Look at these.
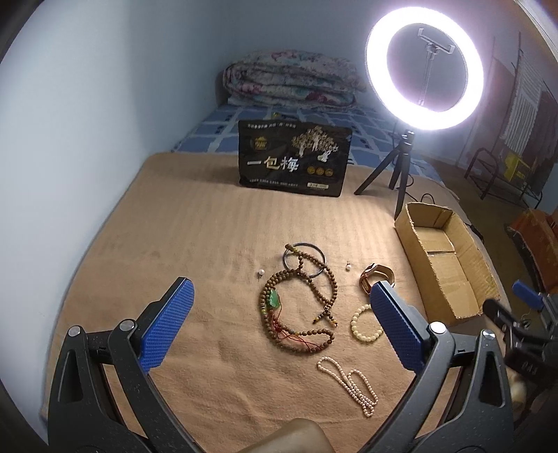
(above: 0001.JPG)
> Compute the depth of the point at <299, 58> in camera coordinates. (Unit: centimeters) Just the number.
85.4
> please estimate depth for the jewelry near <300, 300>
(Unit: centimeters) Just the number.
30.1
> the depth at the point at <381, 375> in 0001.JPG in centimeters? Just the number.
21.4
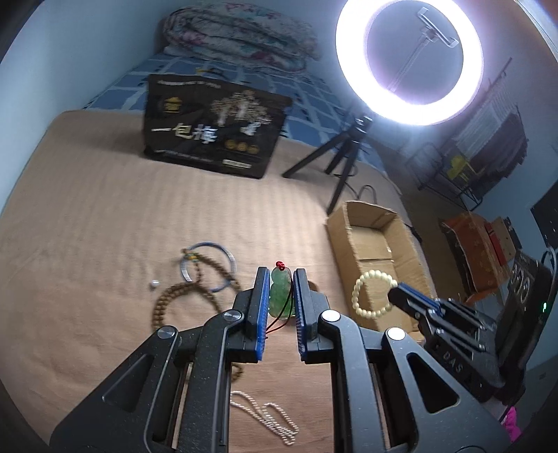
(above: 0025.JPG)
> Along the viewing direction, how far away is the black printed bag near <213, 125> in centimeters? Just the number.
31.8
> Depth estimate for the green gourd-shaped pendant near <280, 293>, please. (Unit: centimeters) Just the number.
11.9
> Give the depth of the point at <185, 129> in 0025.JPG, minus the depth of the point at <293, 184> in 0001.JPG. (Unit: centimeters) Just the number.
-16.4
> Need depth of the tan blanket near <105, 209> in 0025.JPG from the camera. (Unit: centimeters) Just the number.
24.1
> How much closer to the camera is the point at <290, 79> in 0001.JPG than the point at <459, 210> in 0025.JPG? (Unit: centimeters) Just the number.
110.4
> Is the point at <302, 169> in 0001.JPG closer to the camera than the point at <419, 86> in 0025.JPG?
no
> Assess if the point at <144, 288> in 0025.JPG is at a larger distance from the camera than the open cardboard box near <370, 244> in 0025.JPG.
no
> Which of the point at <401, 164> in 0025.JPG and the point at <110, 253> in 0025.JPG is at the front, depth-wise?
point at <110, 253> in 0025.JPG
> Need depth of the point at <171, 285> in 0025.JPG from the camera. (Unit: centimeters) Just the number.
23.5
